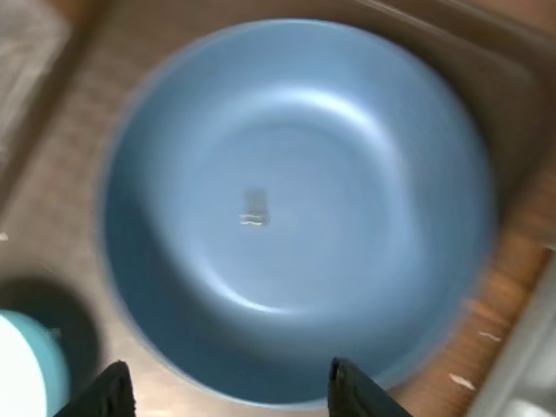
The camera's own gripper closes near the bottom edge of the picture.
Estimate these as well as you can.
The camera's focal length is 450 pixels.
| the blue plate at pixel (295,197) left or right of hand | right |
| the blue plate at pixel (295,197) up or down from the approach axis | down |
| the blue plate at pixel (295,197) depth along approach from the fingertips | 18.6 cm |
